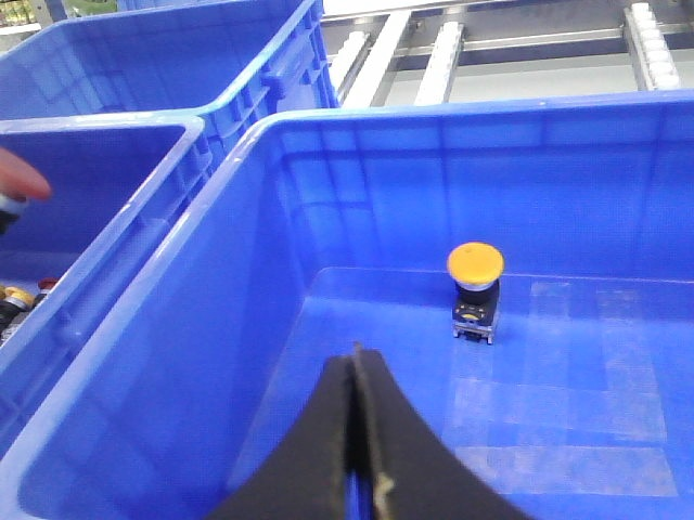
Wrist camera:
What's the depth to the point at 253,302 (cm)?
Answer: It's 38.0 cm away.
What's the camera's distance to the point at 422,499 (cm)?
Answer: Roughly 6.5 cm from the viewpoint.
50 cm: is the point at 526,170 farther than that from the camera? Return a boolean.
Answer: False
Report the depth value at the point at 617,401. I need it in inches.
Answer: I'd estimate 13.4 in.
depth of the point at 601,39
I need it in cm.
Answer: The point at 601,39 sits about 85.0 cm away.
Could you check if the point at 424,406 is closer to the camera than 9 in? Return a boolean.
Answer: False
